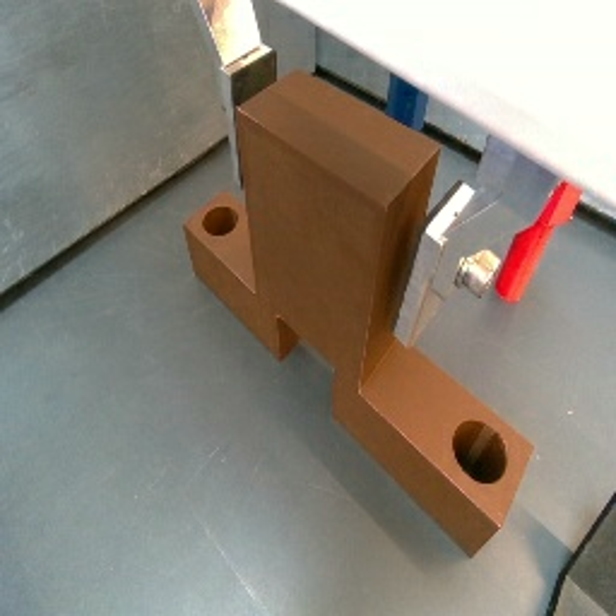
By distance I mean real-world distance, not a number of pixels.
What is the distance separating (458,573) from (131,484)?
0.140 meters

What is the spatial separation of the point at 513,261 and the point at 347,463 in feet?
0.397

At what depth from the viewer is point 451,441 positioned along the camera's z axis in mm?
142

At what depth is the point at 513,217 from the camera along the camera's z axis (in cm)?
9.8

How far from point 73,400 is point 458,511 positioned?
180mm

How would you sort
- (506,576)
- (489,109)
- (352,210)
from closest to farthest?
(489,109) < (352,210) < (506,576)

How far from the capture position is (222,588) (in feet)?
0.478

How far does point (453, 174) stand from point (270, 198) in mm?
189

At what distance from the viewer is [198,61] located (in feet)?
0.912

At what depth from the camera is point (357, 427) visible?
16.7cm

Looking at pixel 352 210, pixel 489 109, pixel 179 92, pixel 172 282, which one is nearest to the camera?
pixel 489 109

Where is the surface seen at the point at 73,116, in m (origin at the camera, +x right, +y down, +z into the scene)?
(-0.141, -0.091, 0.232)

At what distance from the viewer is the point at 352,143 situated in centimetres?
11.4

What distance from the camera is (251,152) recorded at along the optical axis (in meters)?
0.130

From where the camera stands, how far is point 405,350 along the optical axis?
16.2 cm

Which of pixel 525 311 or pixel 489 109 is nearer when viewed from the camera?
pixel 489 109

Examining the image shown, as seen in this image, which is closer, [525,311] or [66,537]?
[66,537]

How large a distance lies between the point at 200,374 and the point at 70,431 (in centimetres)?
6.4

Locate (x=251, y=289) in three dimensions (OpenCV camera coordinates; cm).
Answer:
(-2.4, -0.7, 18.1)

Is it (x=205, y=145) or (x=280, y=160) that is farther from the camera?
(x=205, y=145)

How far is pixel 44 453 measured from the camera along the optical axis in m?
0.174

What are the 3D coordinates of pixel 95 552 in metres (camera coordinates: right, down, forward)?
(-0.084, 0.074, 0.153)

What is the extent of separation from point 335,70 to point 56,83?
0.711ft
